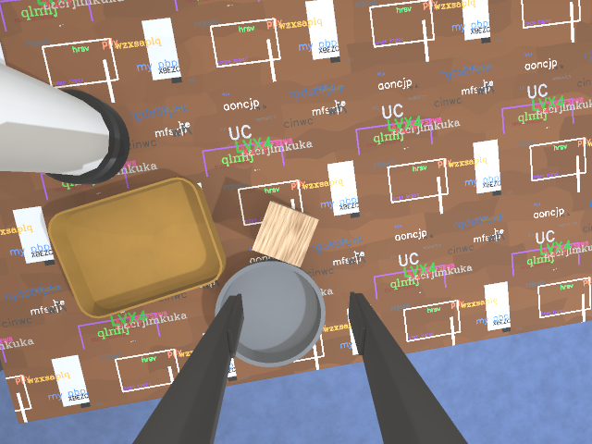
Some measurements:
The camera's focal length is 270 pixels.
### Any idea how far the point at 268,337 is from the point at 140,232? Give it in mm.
183

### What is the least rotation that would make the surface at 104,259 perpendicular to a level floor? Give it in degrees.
90

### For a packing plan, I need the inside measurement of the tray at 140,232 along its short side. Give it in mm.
110

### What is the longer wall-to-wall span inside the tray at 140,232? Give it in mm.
147

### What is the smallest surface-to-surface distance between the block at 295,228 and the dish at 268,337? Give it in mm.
7

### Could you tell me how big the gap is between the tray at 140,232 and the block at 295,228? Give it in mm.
38

